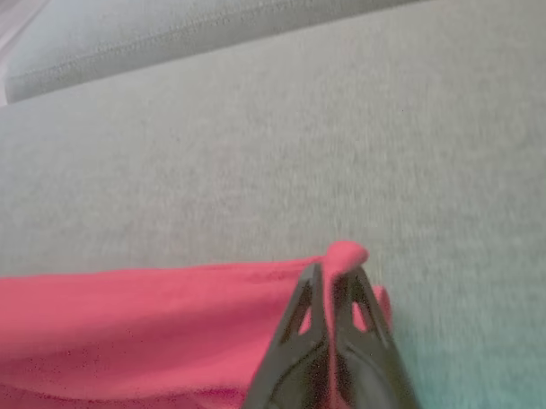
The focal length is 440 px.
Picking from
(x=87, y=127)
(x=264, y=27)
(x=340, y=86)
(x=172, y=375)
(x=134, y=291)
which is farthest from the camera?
(x=264, y=27)

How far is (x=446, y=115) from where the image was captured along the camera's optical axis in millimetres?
190

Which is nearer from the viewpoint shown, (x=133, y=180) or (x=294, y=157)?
(x=294, y=157)

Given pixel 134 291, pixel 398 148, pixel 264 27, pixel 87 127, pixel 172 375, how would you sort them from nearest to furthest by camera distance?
1. pixel 172 375
2. pixel 134 291
3. pixel 398 148
4. pixel 87 127
5. pixel 264 27

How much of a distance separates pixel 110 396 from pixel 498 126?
0.175 meters

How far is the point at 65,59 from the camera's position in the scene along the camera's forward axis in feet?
1.801

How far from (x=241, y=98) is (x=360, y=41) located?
0.079 meters

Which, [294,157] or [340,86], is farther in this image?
[340,86]

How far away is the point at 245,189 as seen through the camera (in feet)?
0.656

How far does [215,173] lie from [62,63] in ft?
1.392

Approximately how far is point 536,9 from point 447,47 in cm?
5.8

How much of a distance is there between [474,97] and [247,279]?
132mm

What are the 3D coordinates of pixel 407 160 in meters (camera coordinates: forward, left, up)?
(0.178, -0.055, 0.018)

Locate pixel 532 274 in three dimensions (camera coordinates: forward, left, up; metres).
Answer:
(0.129, -0.082, -0.022)

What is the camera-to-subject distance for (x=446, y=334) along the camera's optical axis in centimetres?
12.6

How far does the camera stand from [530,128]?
16.9cm

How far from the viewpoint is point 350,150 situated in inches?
7.66

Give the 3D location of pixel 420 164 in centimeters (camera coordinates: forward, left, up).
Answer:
(17.5, -6.0, 1.6)

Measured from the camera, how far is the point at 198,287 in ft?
0.482

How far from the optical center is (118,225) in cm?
21.4

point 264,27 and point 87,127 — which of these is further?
point 264,27

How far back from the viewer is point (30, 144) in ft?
1.027
